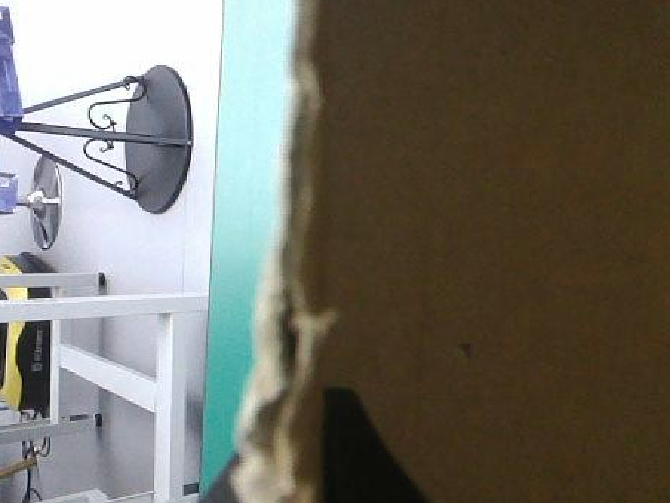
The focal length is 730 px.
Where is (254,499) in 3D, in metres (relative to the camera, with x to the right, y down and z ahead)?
(-0.009, 0.028, 0.084)

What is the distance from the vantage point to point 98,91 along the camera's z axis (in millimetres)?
2689

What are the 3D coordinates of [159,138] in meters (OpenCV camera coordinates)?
(-0.569, -0.365, 2.356)

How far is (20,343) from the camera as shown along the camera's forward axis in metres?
3.020

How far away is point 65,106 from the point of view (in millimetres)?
2937

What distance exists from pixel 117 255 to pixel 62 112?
28.23 inches

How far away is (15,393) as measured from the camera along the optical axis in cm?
305.8

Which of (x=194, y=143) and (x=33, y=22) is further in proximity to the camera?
(x=33, y=22)

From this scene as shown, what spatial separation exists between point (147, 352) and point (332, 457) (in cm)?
252.6

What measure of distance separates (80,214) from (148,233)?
0.604 m

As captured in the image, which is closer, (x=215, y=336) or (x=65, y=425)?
(x=215, y=336)

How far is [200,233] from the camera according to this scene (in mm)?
2226

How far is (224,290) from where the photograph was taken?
529mm

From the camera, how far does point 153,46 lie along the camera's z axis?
2.419 meters

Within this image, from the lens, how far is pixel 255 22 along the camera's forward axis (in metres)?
0.494

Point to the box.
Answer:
[552,226]

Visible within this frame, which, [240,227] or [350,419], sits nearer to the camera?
[350,419]

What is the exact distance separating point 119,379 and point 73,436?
0.661 m
